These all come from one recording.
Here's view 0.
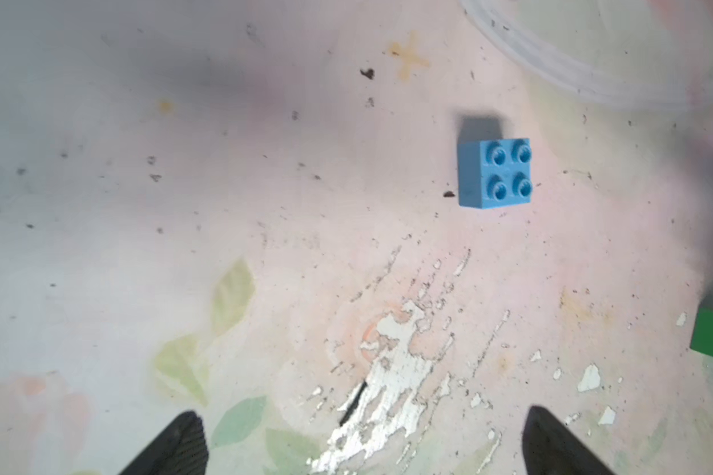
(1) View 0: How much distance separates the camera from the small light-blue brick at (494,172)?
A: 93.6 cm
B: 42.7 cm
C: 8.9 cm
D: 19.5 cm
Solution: D: 19.5 cm
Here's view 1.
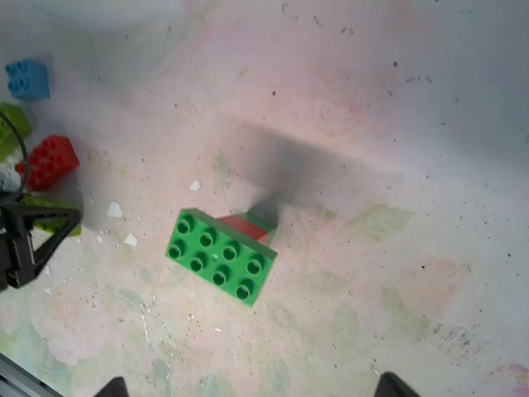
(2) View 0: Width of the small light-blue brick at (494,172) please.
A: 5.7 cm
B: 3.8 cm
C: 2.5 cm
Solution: B: 3.8 cm
